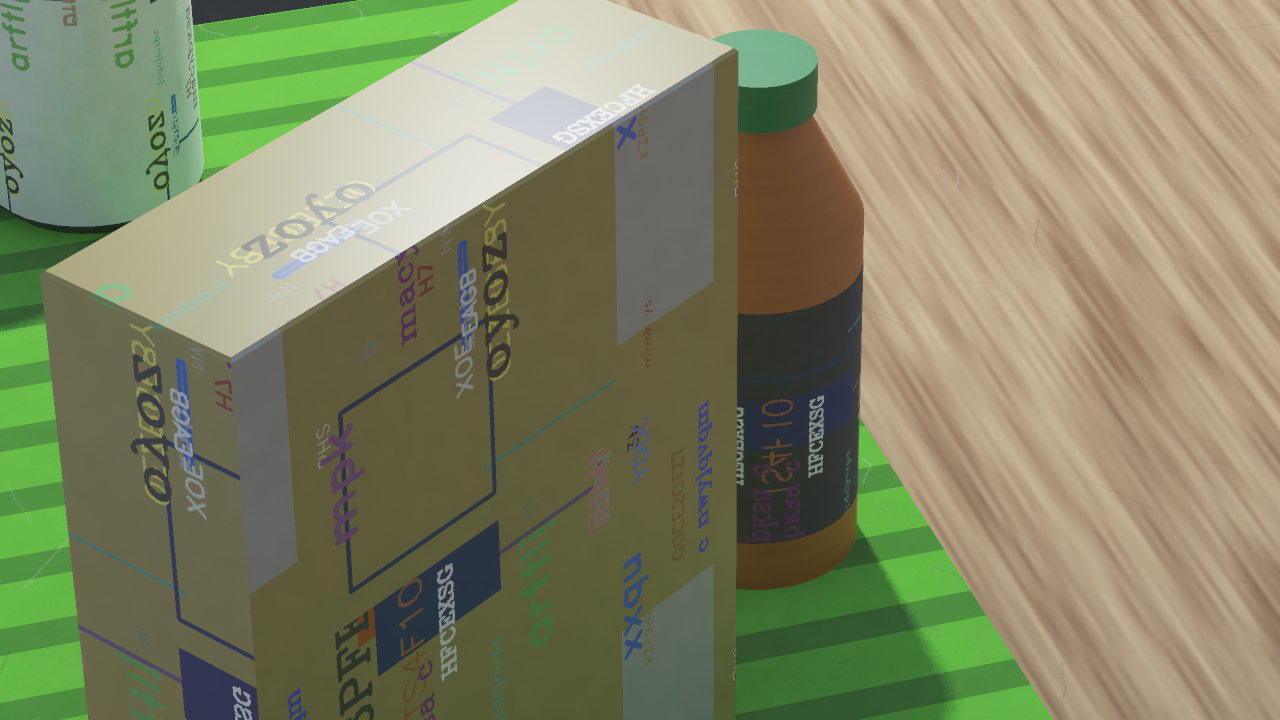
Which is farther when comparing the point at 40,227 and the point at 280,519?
the point at 40,227

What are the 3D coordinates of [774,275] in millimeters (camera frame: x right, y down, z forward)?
(34, -21, 993)

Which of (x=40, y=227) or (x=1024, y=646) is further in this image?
(x=40, y=227)

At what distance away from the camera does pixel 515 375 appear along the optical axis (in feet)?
2.817

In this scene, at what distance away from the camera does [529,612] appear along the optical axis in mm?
896

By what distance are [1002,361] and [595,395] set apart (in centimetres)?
27.6

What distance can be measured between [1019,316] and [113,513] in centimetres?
39.8

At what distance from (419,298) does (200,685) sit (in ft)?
0.311

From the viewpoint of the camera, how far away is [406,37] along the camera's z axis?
1.302m

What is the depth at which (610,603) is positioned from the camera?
36.28 inches

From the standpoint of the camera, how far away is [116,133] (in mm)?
1179

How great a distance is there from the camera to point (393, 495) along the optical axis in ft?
2.750

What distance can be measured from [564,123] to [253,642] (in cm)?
13.2

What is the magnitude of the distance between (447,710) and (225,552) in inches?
3.67

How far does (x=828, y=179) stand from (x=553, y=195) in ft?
0.542

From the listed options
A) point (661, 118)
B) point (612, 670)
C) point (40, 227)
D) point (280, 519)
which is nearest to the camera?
point (280, 519)

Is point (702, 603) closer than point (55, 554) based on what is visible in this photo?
Yes

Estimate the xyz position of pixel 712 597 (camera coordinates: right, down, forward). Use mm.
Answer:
(17, 57, 957)

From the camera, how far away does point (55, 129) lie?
3.858 ft

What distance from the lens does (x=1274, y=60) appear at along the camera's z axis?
1.285 m

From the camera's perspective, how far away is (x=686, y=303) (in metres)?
0.903

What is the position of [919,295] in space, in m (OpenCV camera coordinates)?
(0.082, -0.019, 1.168)

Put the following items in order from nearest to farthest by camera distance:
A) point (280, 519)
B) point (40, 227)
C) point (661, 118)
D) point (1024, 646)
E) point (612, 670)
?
1. point (280, 519)
2. point (661, 118)
3. point (612, 670)
4. point (1024, 646)
5. point (40, 227)
